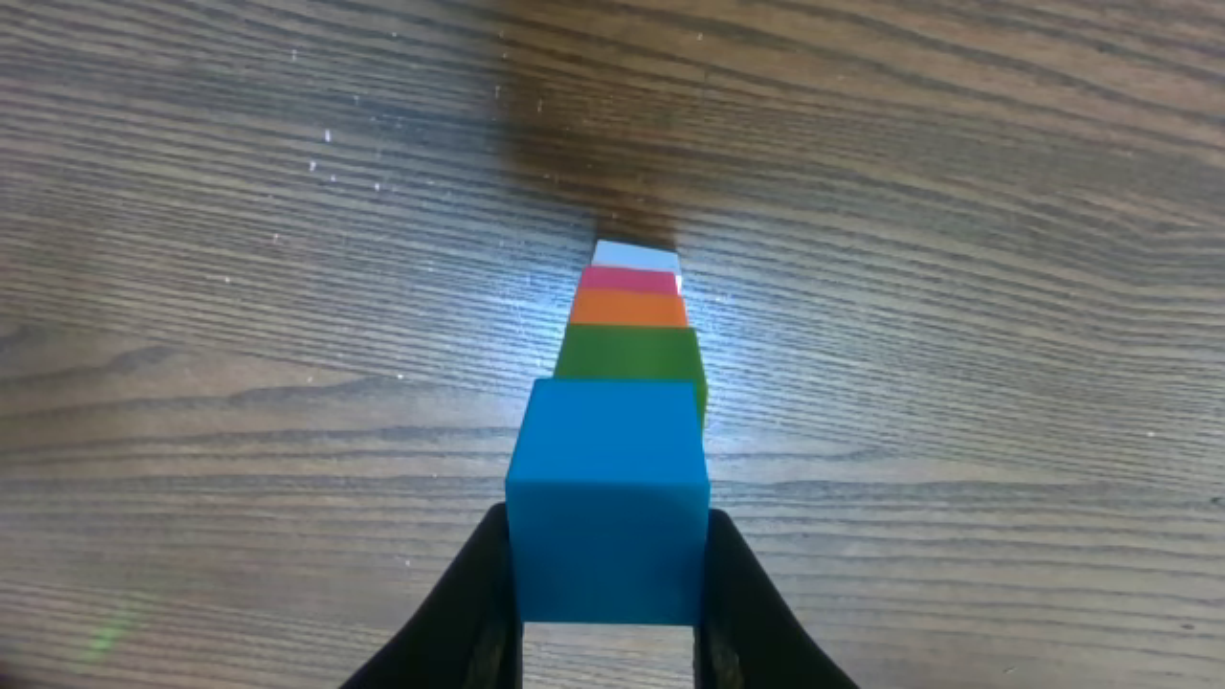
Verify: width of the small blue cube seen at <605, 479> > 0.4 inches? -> yes
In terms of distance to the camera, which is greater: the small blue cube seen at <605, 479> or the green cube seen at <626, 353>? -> the green cube
